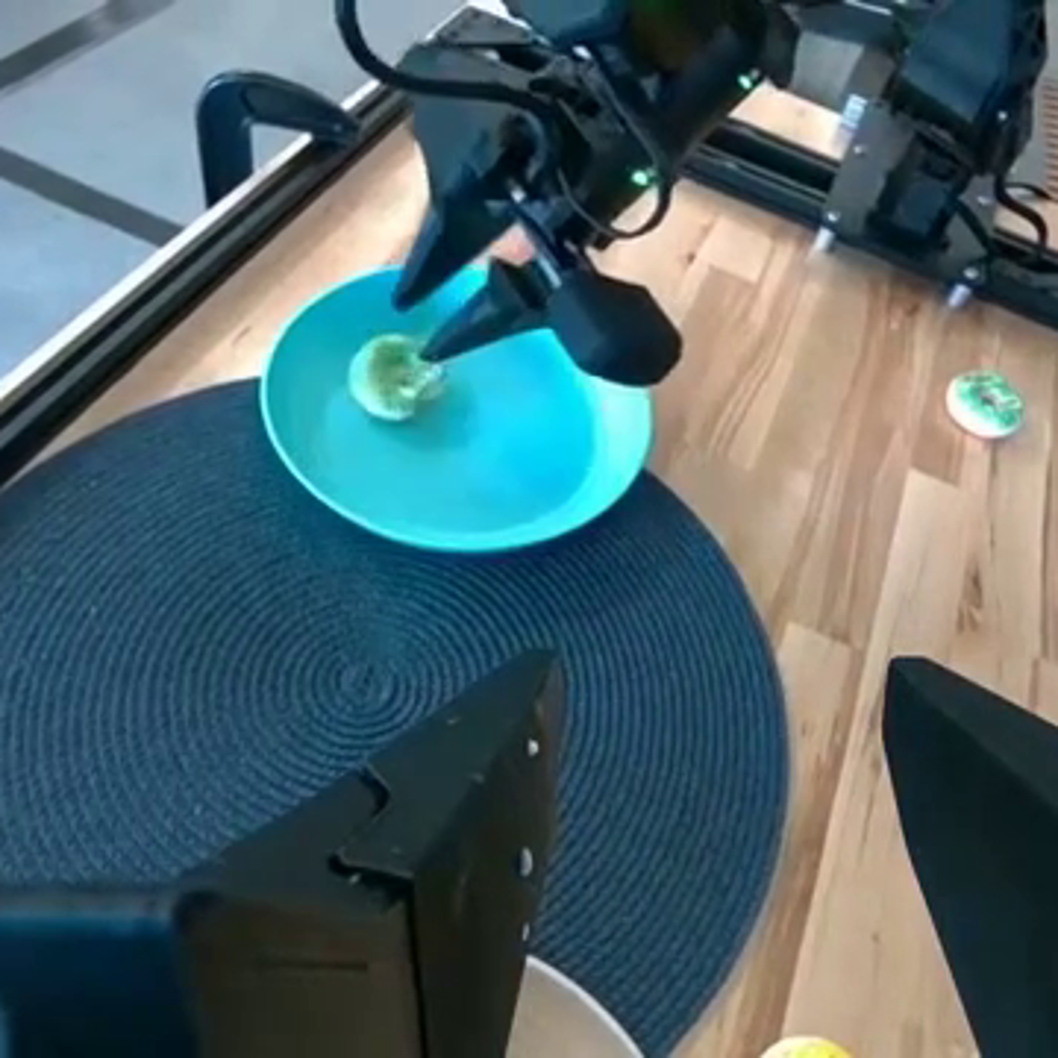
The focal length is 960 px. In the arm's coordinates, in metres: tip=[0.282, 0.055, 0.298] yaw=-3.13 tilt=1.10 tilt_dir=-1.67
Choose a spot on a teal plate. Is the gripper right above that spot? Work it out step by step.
Teal plate: pixel (483, 474)
Spot straight below the gripper: below the picture
Error right in the picture ~ -0.044 m
Error up in the picture ~ 0.309 m
Picture right, in the arm's axes = (cos(yaw), sin(yaw)) = (cos(-3.13), sin(-3.13)) = (-1.000, -0.012)
Picture up, in the arm's axes = (-sin(yaw), cos(yaw)) = (0.012, -1.000)
Move = error right * picture right + error up * picture up = -0.044 * (-1.000, -0.012) + 0.309 * (0.012, -1.000) = (0.048, -0.308) m
New position = tip + move = (0.282, 0.055) + (0.048, -0.308) = (0.330, -0.253) m
Distance to move = sqrt(0.048**2 + (-0.308)**2) = 0.312 m
Lined up (within 0.02 m)? 0.312 >= 0.02, so no
